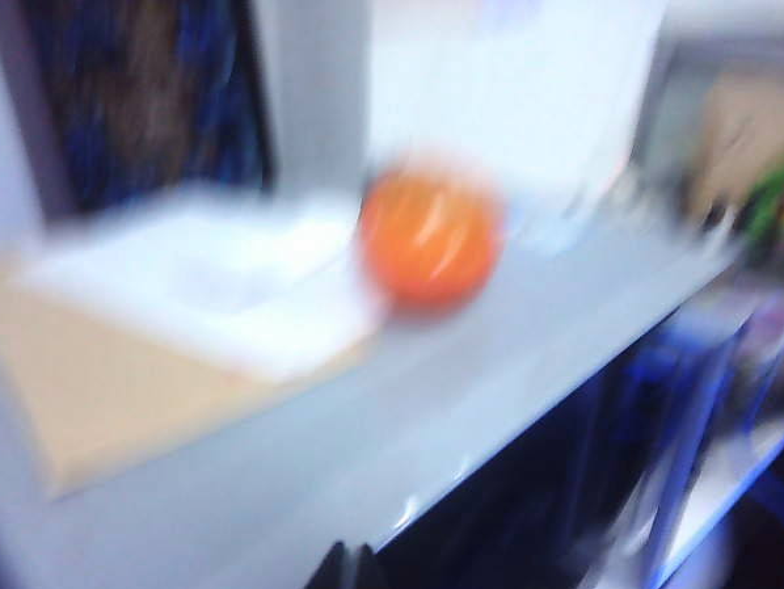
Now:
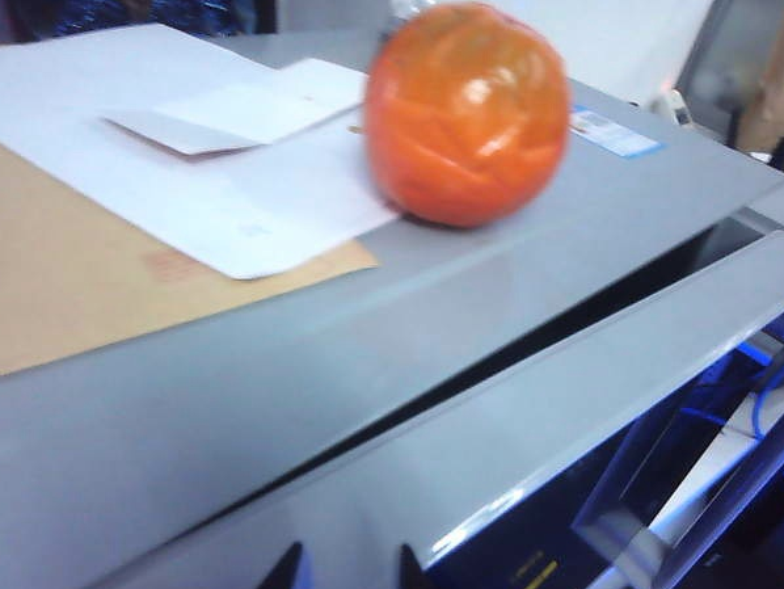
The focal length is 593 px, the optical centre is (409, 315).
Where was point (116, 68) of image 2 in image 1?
[176, 240]
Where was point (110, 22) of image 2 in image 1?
[153, 198]
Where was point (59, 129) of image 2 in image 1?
[150, 290]
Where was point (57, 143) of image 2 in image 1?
[151, 301]
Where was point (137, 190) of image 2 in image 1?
[212, 324]
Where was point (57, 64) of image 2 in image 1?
[134, 244]
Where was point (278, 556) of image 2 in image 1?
on the gripper
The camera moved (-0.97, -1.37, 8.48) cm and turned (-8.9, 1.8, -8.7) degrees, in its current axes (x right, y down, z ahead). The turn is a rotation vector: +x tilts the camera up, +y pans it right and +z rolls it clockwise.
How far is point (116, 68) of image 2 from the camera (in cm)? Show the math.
Match in image 1: (176, 240)
Lens distortion: small
With the camera's turn undone = (176, 240) rotated by (8.9, -1.8, 8.7) degrees = (167, 104)
Parallax in x = 167 - 116 = 51 px
Pixels from centre = 167 - 409 = -242 px
Depth = (focal length × move right - pixels from centre × move ahead) / parallax = (593 × (-0.97) - (-242) × 8.48) / 51 = (-575.21 - (-2052.16)) / 51 = 1476.95 / 51 = 29.0 cm
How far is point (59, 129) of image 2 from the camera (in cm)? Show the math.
Match in image 1: (150, 290)
Lens distortion: small
With the camera's turn undone = (150, 290) rotated by (8.9, -1.8, 8.7) degrees = (135, 153)
Parallax in x = 135 - 59 = 76 px
Pixels from centre = 135 - 409 = -274 px
Depth = (focal length × move right - pixels from centre × move ahead) / parallax = (593 × (-0.97) - (-274) × 8.48) / 76 = (-575.21 - (-2323.52)) / 76 = 1748.31 / 76 = 23.0 cm
